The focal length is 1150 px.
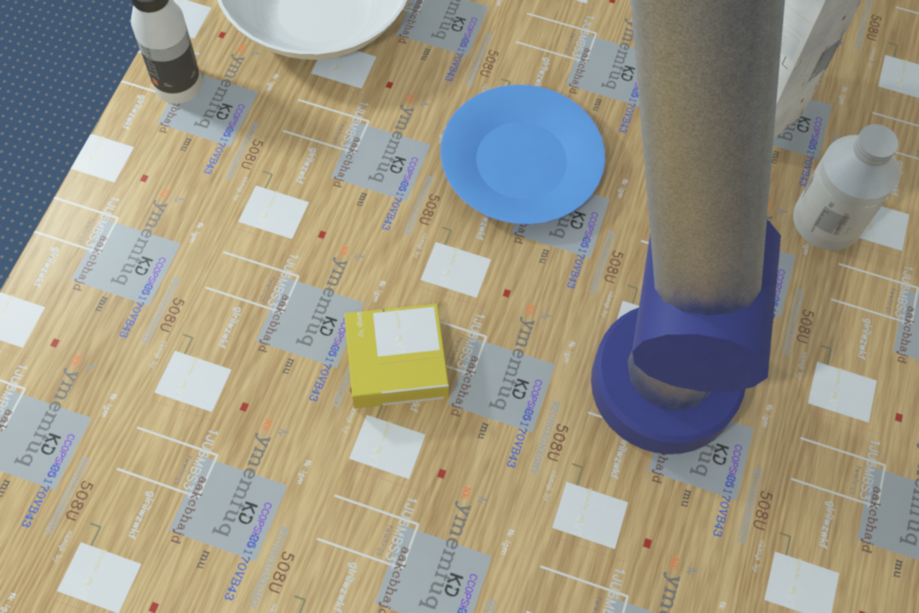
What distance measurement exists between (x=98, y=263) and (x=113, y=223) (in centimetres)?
3.9

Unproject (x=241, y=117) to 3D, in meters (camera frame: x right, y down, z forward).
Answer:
(-0.192, -0.167, 1.014)

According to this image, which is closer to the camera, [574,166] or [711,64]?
[711,64]

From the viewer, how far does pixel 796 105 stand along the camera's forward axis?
3.248ft

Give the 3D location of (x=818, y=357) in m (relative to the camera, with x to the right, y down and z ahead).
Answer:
(0.291, 0.042, 0.930)

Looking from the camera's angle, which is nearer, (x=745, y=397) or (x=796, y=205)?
(x=745, y=397)

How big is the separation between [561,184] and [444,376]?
21.3 cm

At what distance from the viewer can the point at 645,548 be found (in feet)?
2.818

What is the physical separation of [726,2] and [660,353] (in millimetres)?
317

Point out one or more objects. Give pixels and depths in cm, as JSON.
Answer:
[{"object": "plate", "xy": [522, 153], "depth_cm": 100.1}, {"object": "box", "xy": [396, 355], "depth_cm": 89.0}]

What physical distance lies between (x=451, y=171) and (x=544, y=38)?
0.587ft

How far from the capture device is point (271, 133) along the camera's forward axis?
3.306 feet

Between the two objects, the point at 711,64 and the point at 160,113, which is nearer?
the point at 711,64

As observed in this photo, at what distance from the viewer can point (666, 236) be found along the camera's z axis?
0.659 m

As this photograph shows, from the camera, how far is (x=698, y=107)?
1.760 ft

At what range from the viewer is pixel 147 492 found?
2.841ft

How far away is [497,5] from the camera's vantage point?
107.6 centimetres

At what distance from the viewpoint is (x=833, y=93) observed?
3.423 feet
